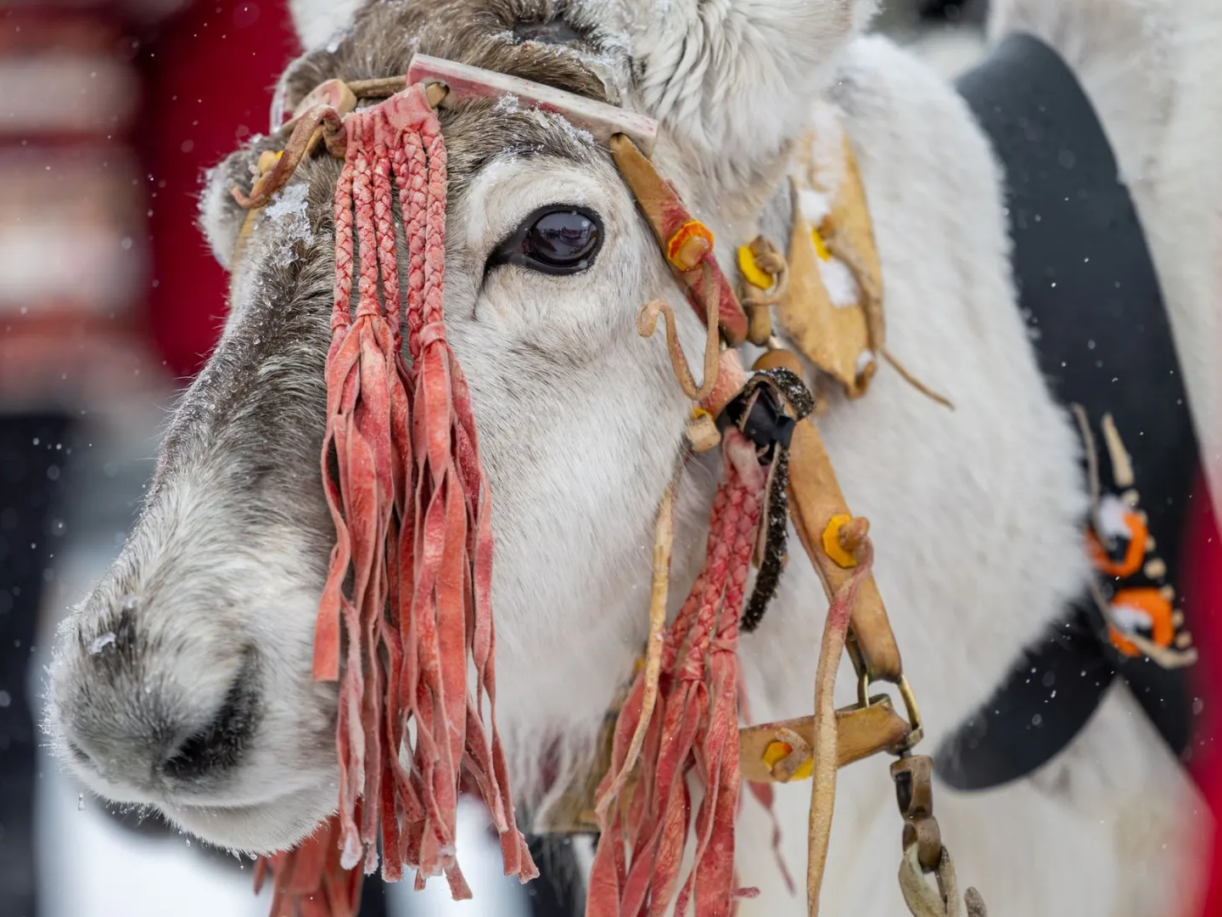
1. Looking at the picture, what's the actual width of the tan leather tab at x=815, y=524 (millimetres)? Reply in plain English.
About 22 mm across.
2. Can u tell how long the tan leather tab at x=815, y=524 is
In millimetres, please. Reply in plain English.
My estimate is 140 mm.
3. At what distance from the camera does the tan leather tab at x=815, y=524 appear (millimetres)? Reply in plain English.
About 815 mm from the camera.
